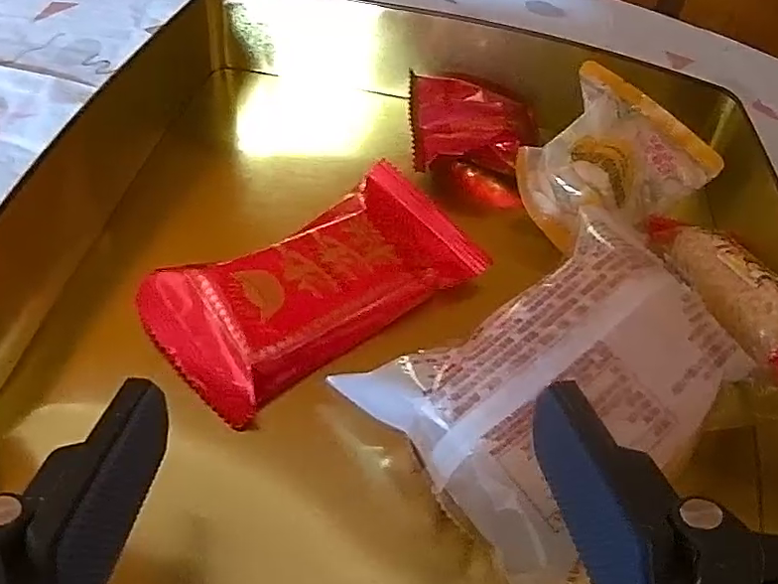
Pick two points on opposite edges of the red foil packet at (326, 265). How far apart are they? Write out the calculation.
Actual size ≈ 11.3 cm
Edge pixels: (173, 366), (428, 199)
Size in the image = √((428 - 173)² + (366 - 199)²) = 305 px
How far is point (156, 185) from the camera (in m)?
0.263
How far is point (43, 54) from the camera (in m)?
0.343
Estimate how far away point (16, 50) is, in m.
0.346
